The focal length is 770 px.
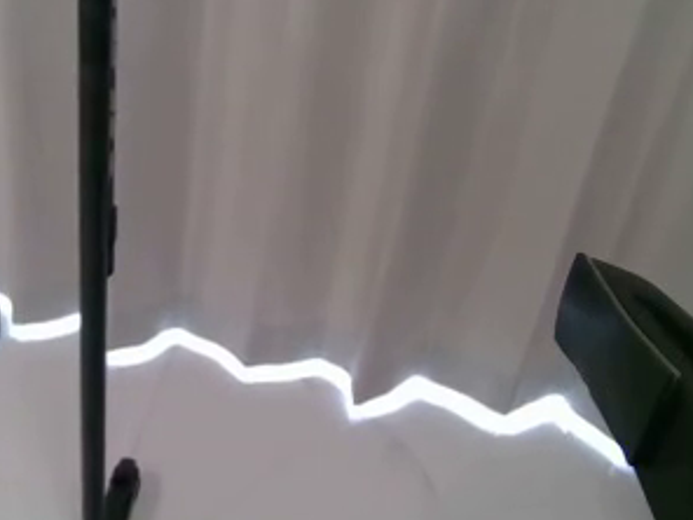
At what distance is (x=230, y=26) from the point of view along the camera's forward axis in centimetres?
110.5

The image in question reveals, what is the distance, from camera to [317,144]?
1.156 meters

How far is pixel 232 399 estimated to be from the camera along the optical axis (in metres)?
1.208

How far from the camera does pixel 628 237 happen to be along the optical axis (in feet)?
3.972

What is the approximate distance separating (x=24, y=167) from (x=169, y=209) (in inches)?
9.60

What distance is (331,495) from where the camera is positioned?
1.069 metres

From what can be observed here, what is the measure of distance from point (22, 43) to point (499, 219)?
759 millimetres

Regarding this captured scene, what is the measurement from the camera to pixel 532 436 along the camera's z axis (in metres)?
1.273

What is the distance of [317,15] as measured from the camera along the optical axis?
3.513 feet

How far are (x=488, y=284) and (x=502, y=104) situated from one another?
28.4cm

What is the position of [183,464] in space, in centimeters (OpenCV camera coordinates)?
(-23.4, 29.5, 105.9)

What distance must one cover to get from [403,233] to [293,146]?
212mm

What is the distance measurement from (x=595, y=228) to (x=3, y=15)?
921 mm

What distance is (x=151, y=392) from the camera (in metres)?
1.181

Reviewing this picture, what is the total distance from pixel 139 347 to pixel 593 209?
751mm

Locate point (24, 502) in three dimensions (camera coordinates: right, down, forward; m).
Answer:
(-0.426, 0.323, 0.941)

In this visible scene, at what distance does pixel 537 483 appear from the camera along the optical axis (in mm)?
1175

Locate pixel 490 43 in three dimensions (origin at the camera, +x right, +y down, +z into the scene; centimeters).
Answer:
(18.6, -29.0, 108.6)
